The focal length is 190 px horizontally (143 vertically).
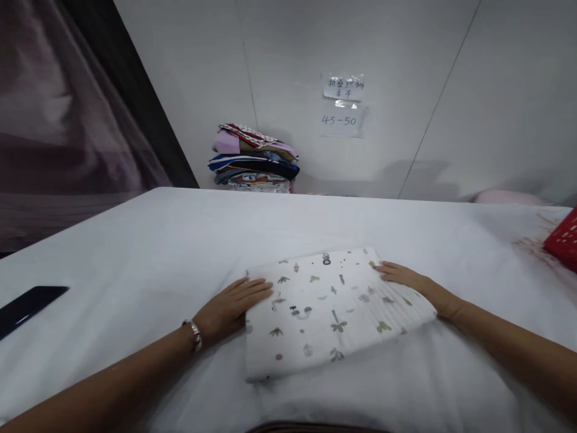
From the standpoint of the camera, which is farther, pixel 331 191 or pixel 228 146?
pixel 331 191

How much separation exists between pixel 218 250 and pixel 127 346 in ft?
0.866

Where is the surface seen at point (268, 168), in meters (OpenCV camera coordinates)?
(-0.118, -0.427, 1.279)

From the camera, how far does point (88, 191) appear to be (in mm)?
1329

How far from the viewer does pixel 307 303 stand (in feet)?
1.149

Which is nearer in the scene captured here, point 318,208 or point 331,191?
point 318,208

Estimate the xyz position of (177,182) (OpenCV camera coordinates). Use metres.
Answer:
(-0.961, -0.405, 1.811)

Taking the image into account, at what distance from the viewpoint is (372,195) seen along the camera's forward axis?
143.9 cm

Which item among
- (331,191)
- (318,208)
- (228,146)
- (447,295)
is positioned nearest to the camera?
(447,295)

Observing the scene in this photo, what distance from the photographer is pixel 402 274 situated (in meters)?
0.351

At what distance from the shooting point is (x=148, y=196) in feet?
2.990

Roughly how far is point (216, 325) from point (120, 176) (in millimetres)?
1573

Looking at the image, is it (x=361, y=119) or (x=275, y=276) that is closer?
(x=275, y=276)

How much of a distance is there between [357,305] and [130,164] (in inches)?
67.82

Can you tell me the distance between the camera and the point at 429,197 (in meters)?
1.389

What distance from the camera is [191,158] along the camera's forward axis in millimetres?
1300

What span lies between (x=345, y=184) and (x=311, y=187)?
0.883 feet

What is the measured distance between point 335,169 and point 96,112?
1.450 m

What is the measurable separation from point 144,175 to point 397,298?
1.829 metres

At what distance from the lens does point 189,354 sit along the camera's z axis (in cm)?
30.4

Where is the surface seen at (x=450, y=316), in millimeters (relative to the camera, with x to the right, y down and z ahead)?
(291, 236, 296)

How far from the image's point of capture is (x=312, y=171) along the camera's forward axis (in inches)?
51.83

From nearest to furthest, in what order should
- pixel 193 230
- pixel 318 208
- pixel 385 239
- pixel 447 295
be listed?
1. pixel 447 295
2. pixel 385 239
3. pixel 193 230
4. pixel 318 208
